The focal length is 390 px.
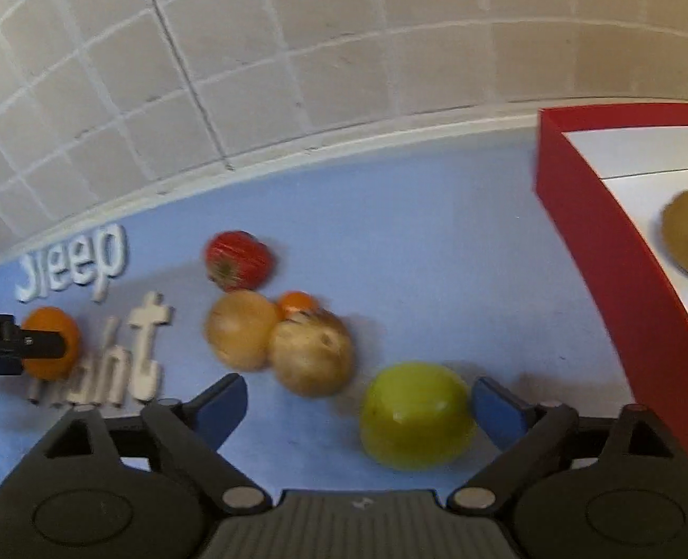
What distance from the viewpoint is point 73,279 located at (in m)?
0.319

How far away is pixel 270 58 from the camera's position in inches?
10.07

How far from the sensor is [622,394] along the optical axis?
15.9 centimetres

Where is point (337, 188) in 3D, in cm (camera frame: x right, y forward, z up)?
(-0.5, 29.5, 6.9)

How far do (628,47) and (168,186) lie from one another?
16.98 inches

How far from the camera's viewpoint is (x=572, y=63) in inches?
9.75

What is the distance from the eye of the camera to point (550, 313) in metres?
0.200

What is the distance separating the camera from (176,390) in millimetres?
225

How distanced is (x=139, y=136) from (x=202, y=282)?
5.85 inches

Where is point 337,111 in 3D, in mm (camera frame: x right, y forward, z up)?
(-6, 294, 133)

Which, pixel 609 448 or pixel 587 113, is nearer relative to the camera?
pixel 609 448

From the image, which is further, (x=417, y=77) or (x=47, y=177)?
(x=47, y=177)

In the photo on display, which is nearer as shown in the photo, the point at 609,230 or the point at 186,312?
the point at 609,230

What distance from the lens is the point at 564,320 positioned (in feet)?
0.637

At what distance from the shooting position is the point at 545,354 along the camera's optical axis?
18.5 centimetres

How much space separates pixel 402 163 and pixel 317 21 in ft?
0.418

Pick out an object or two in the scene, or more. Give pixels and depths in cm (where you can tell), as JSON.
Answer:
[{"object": "small orange fruit", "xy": [296, 303]}, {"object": "strawberry", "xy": [238, 259], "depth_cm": 24.5}, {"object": "green apple", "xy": [415, 415], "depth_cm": 14.8}, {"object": "red box", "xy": [624, 283], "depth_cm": 15.9}]

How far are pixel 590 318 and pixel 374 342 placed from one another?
0.125 meters
